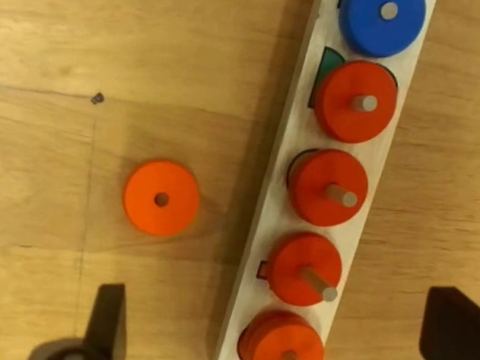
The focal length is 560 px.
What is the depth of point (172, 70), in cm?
26.6
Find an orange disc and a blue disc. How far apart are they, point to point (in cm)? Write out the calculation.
Orange disc: pixel (160, 196), depth ≈ 27.4 cm
Blue disc: pixel (380, 27), depth ≈ 24.7 cm
Offset in the image plane ≈ 12.2 cm
Depth offset = 27.4 − 24.7 = 2.7 cm
Straight-line distance = √(offset in the image plane² + depth offset²) = √(12.2² + 2.7²) = 12.5 cm
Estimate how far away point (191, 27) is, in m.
0.262
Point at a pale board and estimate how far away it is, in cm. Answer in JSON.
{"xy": [276, 221], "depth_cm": 27.7}
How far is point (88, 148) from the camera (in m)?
0.271
